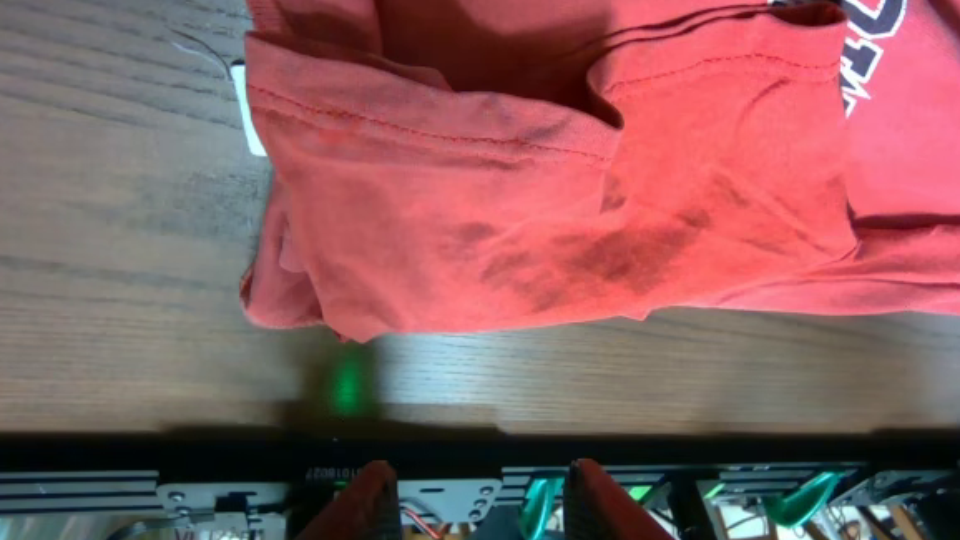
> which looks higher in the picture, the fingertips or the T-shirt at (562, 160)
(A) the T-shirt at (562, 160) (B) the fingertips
(A) the T-shirt at (562, 160)
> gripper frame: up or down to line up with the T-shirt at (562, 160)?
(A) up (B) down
(A) up
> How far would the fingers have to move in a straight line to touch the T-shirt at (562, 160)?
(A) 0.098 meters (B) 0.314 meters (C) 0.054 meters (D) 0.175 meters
(A) 0.098 meters
